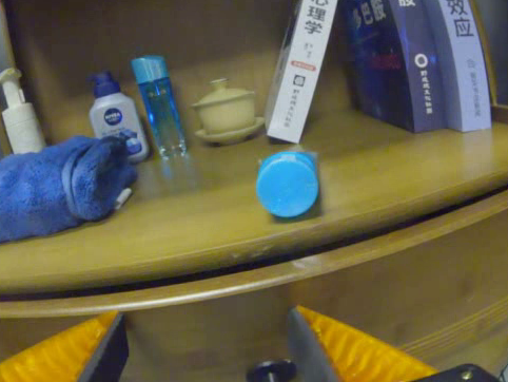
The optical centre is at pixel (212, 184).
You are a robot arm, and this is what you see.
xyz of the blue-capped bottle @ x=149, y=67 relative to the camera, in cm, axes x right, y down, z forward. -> -7.3, -15.8, 37.7
